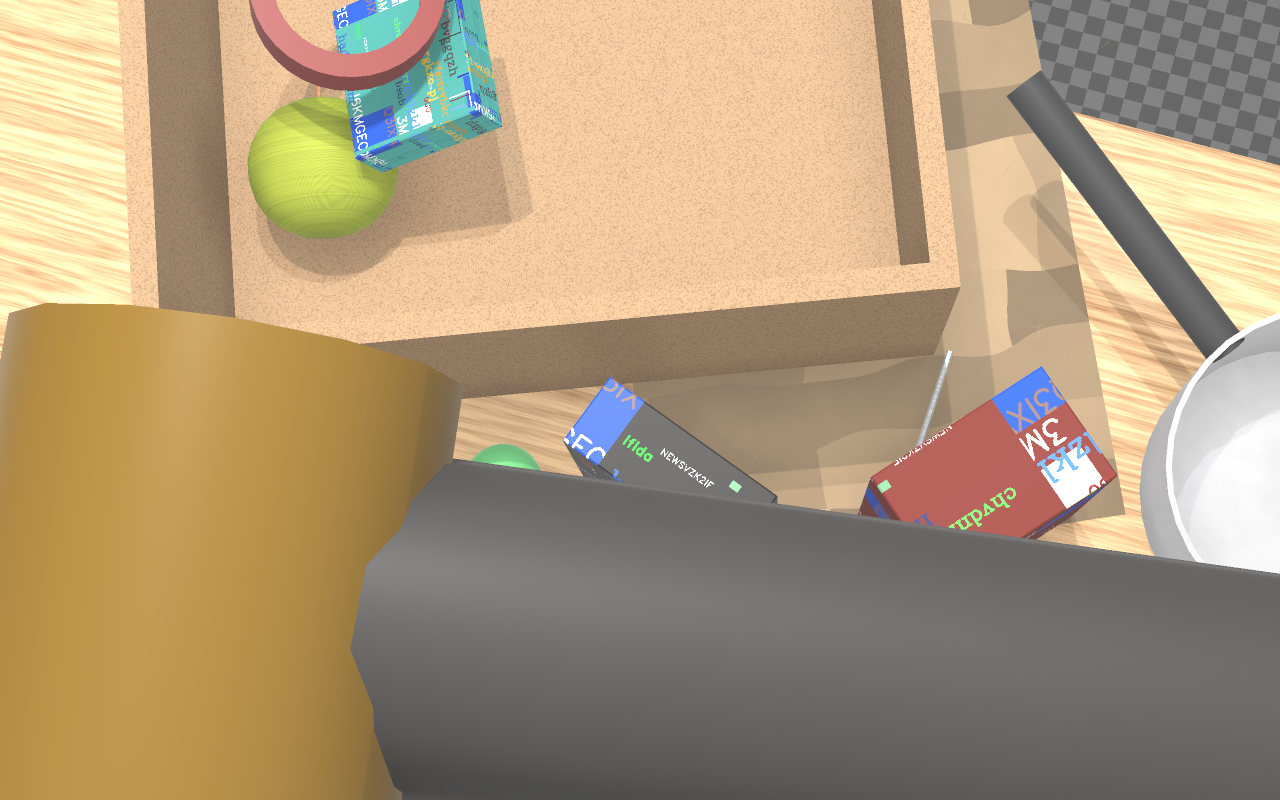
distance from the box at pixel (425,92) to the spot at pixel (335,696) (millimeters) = 745
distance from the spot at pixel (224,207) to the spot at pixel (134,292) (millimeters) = 176
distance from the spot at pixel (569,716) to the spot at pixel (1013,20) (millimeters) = 873
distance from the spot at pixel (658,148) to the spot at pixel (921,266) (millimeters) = 240
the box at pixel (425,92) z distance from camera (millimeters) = 1165
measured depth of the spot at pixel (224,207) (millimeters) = 1255
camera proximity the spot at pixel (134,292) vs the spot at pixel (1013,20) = spot at pixel (134,292)
